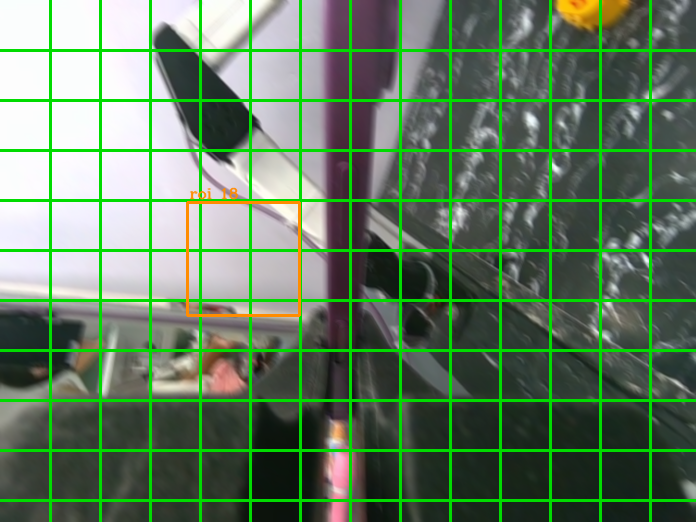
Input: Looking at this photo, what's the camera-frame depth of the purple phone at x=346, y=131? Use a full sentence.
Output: In this image, the depth of the purple phone at x=346, y=131 is roughly 76 millimetres.
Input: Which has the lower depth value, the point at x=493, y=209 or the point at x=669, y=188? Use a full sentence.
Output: Between the point at x=493, y=209 and the point at x=669, y=188, the one closer to the camera is the point at x=669, y=188.
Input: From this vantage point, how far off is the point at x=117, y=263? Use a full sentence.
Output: The point at x=117, y=263 lies at roughly 763 millimetres from the camera.
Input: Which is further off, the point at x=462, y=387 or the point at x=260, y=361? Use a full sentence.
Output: In terms of distance to the camera, between the point at x=462, y=387 and the point at x=260, y=361 the larger belongs to the point at x=260, y=361.
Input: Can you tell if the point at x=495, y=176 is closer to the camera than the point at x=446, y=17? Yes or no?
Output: yes
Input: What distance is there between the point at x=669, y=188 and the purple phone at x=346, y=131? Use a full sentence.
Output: The estimated distance from the purple phone at x=346, y=131 to the point at x=669, y=188 is 386 millimetres.
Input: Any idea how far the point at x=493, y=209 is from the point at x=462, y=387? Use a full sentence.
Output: A straight line from the point at x=493, y=209 to the point at x=462, y=387 would be 229 millimetres long.
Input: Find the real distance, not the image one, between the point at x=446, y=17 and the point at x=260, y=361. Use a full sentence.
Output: The distance of the point at x=446, y=17 from the point at x=260, y=361 is about 1105 millimetres.
